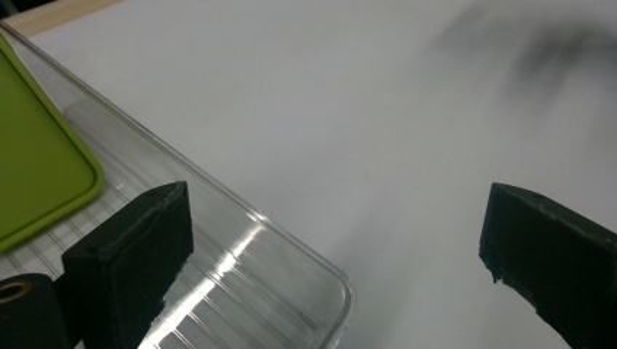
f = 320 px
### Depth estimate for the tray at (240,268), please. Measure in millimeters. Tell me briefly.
Depth: 178 mm.

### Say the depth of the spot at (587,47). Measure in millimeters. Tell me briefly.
I'd say 342 mm.

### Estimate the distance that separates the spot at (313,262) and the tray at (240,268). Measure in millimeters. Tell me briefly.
About 41 mm apart.

